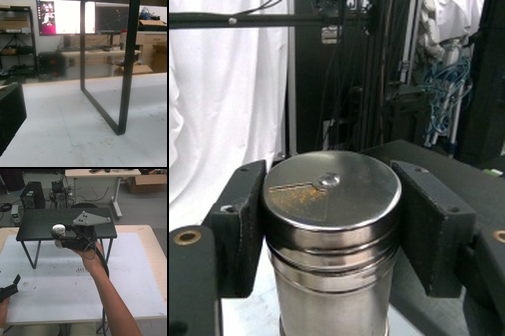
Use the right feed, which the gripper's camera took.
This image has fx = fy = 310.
Which one's further back, the metal shaker located at (330, 245) or the point at (280, 154)? the point at (280, 154)
Not the pixel distance, the real one: how far is the point at (413, 62) from the metal shaker located at (330, 245) (cm)? roughly 267 cm
How far would I have to move to get from the point at (403, 292) to the point at (183, 98) in a straight line (cm)? roughly 165 cm
is the point at (183, 98) further away than 300 cm from cam no
How far off is the point at (479, 113) from whoever took this picture (cm)? roughly 229 cm
